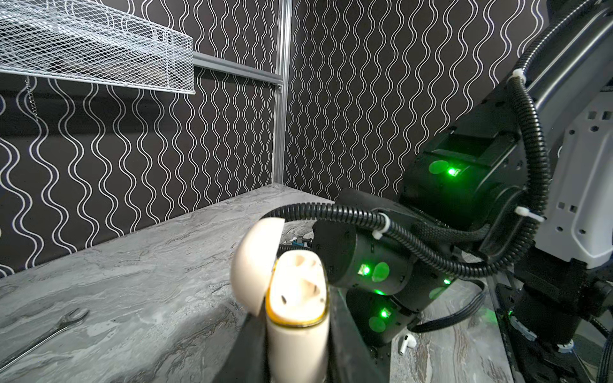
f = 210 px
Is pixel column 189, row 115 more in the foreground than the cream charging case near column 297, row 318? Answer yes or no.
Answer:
no
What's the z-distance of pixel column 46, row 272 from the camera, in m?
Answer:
about 0.375 m
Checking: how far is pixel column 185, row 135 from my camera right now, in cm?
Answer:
about 61.2 cm
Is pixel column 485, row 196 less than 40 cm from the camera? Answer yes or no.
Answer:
yes
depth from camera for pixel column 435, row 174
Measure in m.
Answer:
about 0.185 m
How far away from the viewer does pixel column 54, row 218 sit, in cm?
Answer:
about 42.5 cm
